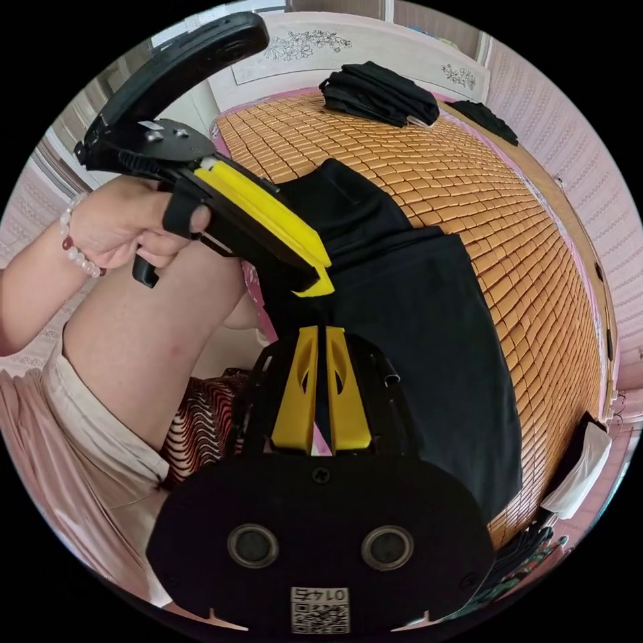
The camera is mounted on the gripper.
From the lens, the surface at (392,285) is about 18 cm away.
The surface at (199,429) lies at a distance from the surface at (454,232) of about 46 cm.
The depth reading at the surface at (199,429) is 22 cm.
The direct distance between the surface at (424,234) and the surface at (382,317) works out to 12 cm.
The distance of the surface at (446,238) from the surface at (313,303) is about 19 cm.
